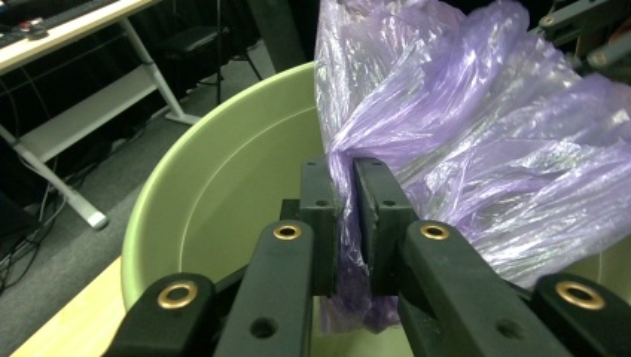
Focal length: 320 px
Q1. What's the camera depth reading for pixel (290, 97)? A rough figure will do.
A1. 233 mm.

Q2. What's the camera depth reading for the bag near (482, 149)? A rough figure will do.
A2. 133 mm.

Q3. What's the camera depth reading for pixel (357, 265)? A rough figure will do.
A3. 95 mm.

